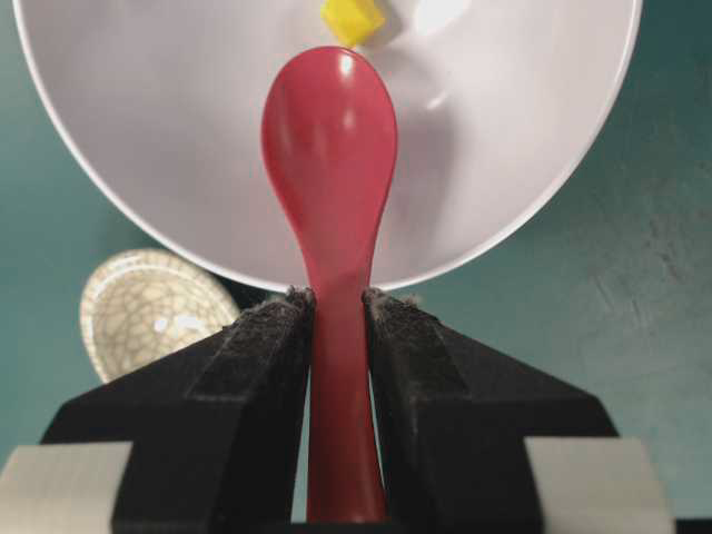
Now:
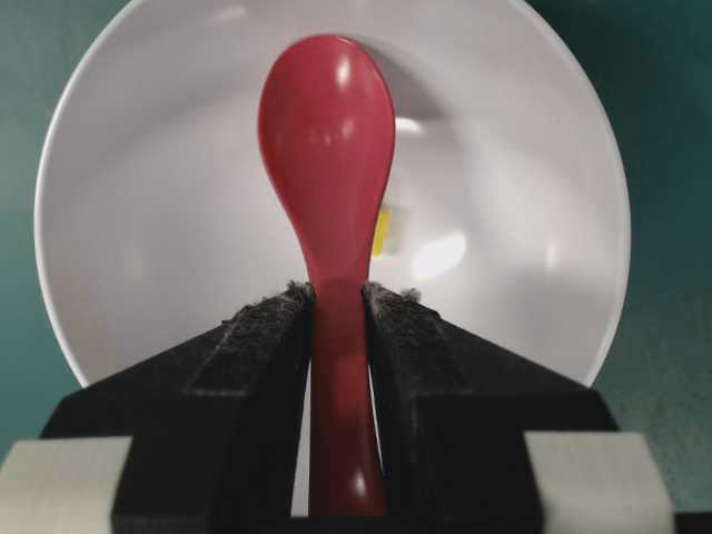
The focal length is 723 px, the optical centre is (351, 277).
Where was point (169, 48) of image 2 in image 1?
out of view
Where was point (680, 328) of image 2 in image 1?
[701, 53]
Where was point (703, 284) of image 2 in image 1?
out of view
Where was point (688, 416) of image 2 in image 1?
[701, 151]
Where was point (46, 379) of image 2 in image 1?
[30, 142]
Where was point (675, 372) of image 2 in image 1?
[692, 102]
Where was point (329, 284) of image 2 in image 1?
moved
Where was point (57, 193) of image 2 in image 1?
out of view
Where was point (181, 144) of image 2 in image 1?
out of view
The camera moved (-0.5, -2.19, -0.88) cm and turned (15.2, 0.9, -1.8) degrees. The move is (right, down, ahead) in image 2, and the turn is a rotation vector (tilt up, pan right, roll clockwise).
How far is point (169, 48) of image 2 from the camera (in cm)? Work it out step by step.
Same point in image 1: out of view, so can't triangulate
Depth ≈ 20.0 cm
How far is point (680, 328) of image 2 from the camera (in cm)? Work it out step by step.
Same point in image 1: (701, 53)
Lens distortion: small
Corrected for the turn = (701, 53) rotated by (-15.2, -0.9, 1.8) degrees = (676, 263)
Disparity in y = 263 - 328 = -65 px
Pixels from centre = 263 - 277 = -14 px
Depth = (focal length × move down - pixels from centre × move ahead) / disparity = (723 × (-2.19) - (-14) × (-0.88)) / (-65) = (-1583.37 - 12.32) / (-65) = -1595.69 / (-65) = 24.5 cm
